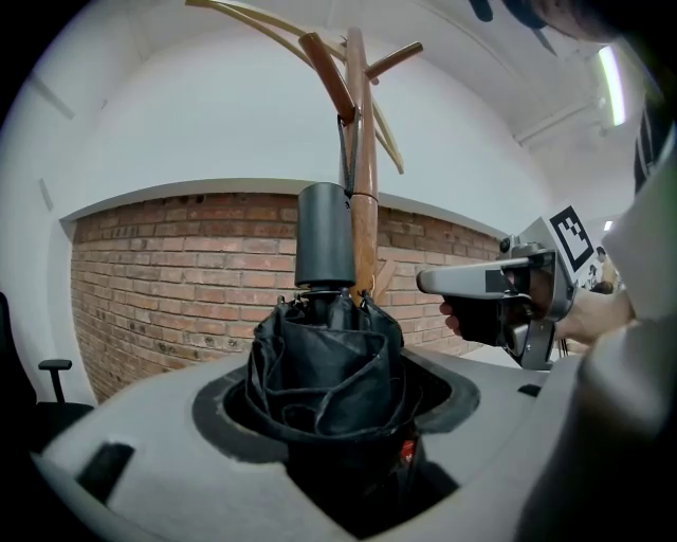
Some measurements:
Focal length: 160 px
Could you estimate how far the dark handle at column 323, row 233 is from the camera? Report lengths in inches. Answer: Close to 3.8 in.
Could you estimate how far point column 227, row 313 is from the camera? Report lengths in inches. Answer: Close to 18.8 in.
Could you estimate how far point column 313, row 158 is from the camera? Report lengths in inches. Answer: Close to 16.2 in.
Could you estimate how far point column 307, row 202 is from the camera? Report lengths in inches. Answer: Close to 4.0 in.
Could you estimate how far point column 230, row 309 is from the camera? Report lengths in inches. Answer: Close to 18.9 in.
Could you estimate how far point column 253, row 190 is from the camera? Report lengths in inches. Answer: Close to 17.4 in.
